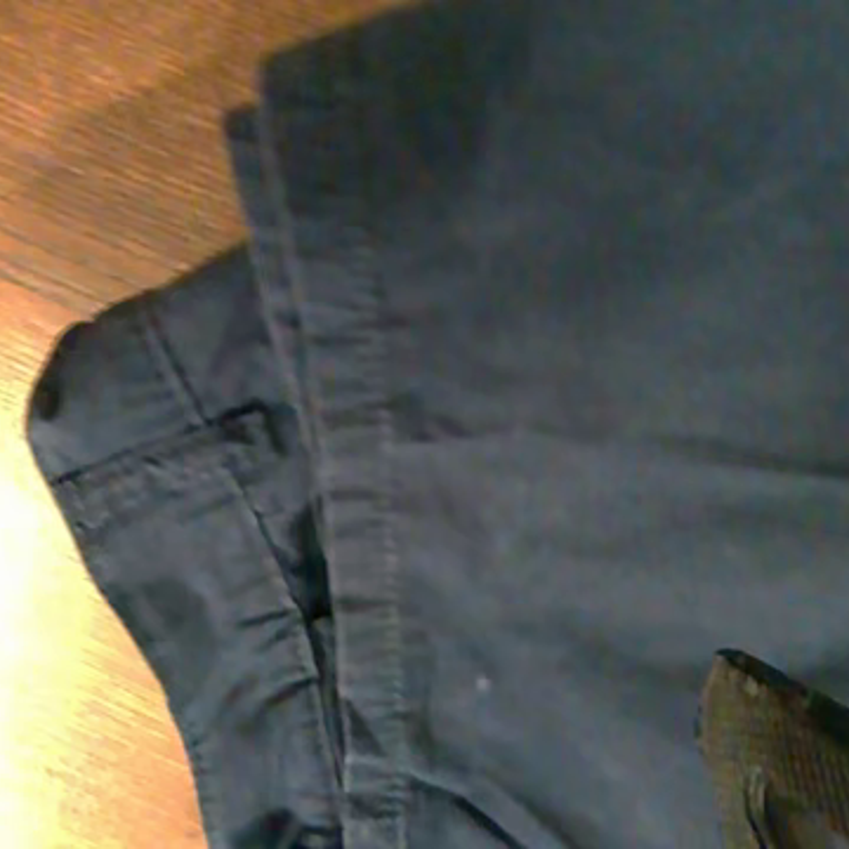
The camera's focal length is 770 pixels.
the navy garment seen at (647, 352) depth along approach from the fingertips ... 3.8 inches
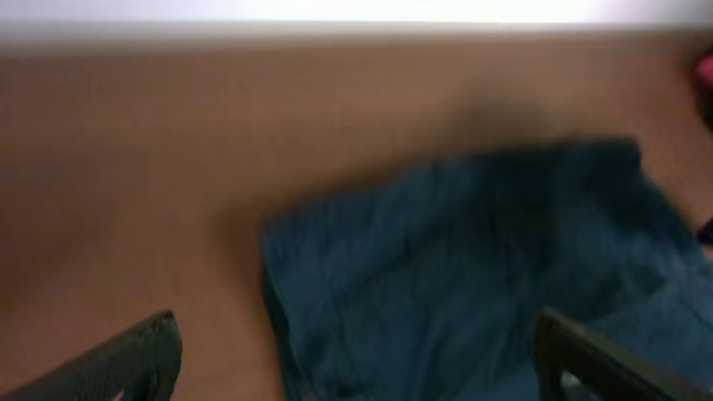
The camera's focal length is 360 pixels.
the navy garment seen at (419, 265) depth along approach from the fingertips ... 7.7 inches
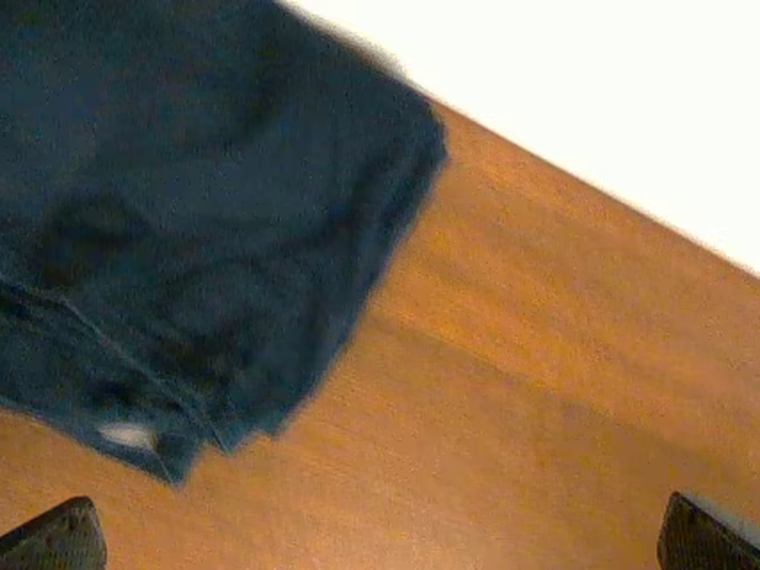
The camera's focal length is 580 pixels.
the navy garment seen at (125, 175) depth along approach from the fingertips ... 8.9 inches
